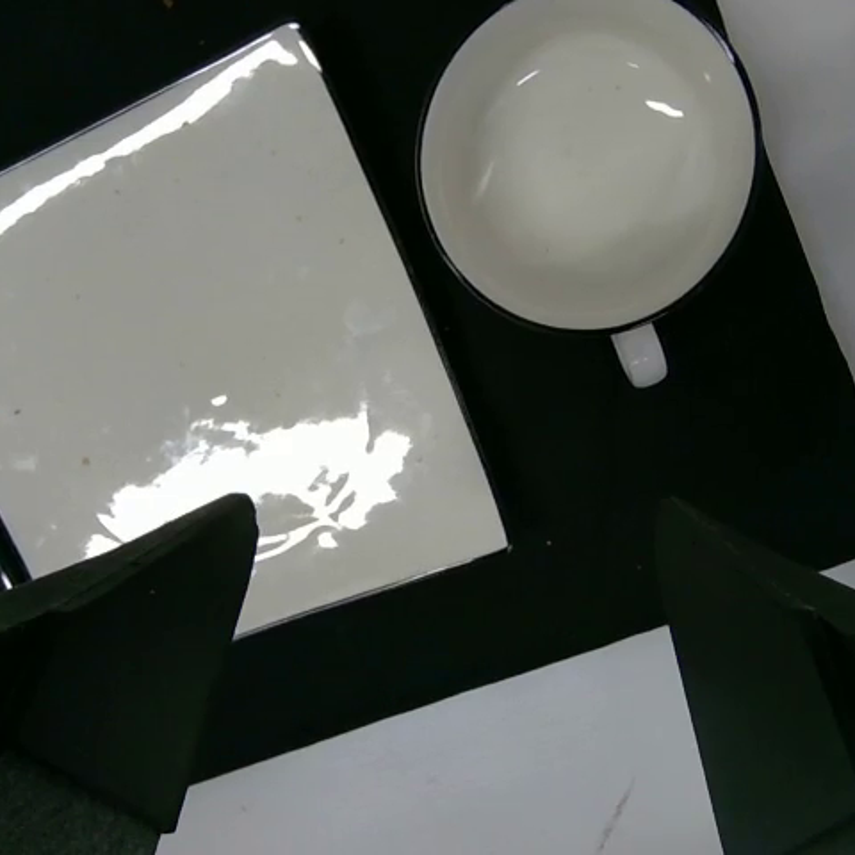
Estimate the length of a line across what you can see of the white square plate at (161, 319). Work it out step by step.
Real size ≈ 21.0 cm
Edge pixels: (78, 136), (283, 616)
Apparent size = √((283 - 78)² + (616 - 136)²) = 522 px
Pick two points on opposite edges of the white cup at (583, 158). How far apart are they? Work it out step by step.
Real size ≈ 10.3 cm
Edge pixels: (439, 86), (734, 233)
Apparent size = √((734 - 439)² + (233 - 86)²) = 330 px
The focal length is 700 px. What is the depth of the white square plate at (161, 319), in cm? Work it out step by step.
Depth = focal length · real size / apparent size = 700 · 21.0 / 522 = 28.2 cm
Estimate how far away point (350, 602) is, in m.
0.306
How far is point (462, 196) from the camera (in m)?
0.235
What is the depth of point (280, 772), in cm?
34.2
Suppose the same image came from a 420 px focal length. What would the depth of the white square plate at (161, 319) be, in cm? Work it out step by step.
Depth = focal length · real size / apparent size = 420 · 21.0 / 522 = 16.9 cm
